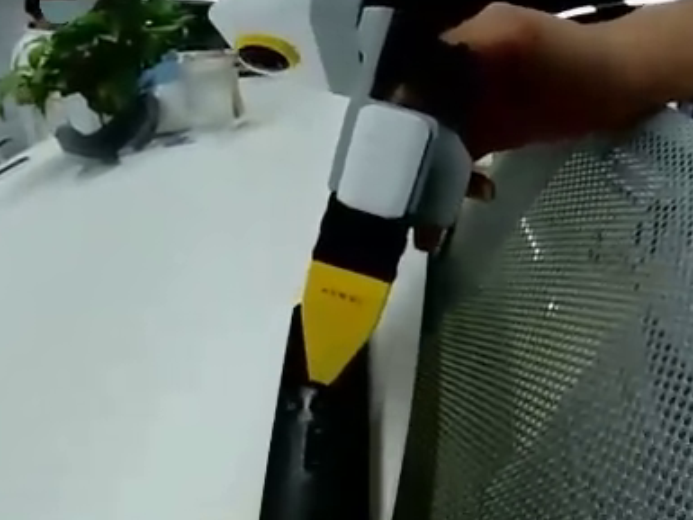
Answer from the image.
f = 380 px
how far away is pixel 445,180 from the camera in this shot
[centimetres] 11.2 centimetres.
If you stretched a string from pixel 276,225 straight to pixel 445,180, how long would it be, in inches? 8.0 inches.
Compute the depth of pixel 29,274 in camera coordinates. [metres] 0.249 metres.
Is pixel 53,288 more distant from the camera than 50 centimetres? Nope.
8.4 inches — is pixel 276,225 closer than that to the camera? Nope.
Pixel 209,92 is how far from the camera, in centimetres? 55.1 centimetres.
